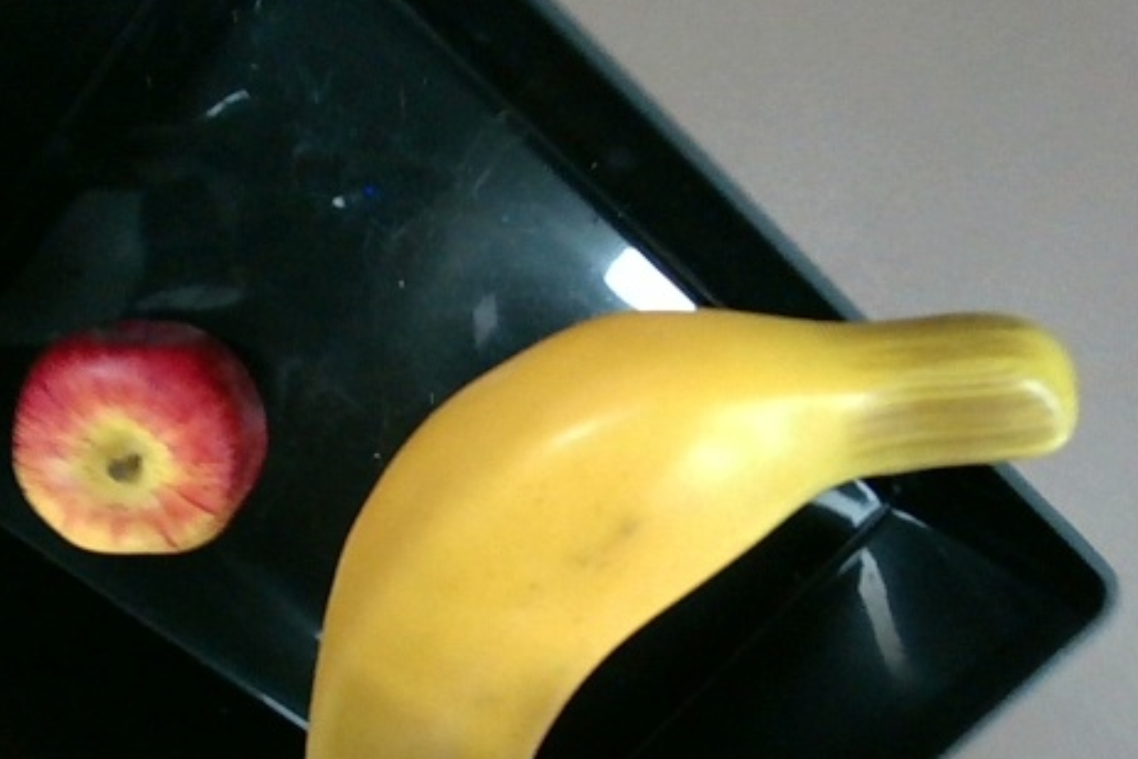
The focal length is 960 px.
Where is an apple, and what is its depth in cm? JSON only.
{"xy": [136, 412], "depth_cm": 26.0}
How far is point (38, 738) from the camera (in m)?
0.279
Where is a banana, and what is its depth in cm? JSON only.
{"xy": [602, 471], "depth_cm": 11.7}
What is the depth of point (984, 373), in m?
0.112
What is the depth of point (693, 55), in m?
0.298
